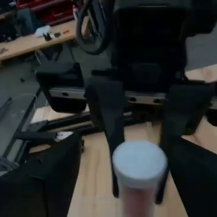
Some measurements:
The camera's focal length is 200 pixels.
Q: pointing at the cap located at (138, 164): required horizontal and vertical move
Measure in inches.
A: Right: 0.2 in, then down: 0.2 in.
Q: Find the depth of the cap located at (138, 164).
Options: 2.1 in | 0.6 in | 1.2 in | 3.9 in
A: 3.9 in
